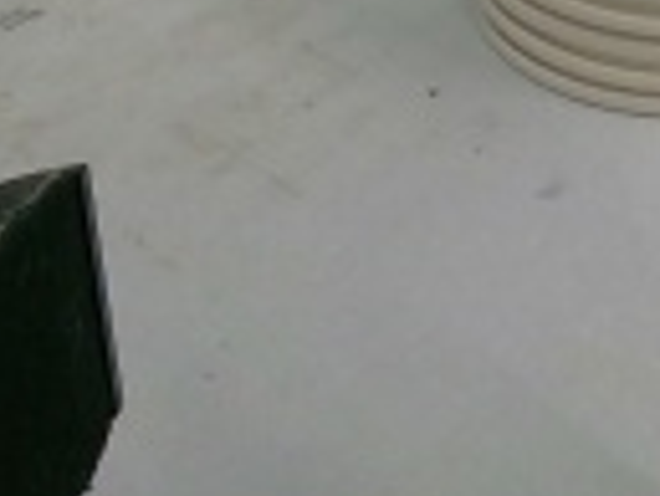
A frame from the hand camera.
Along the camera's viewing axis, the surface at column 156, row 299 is 6.4in out.
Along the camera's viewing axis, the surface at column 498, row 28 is 7.6in out.
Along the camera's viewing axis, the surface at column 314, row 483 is 5.4in out.
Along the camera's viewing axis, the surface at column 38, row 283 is 3.8in out.
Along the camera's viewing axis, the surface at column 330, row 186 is 6.9in out.
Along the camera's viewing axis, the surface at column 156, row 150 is 7.3in out.
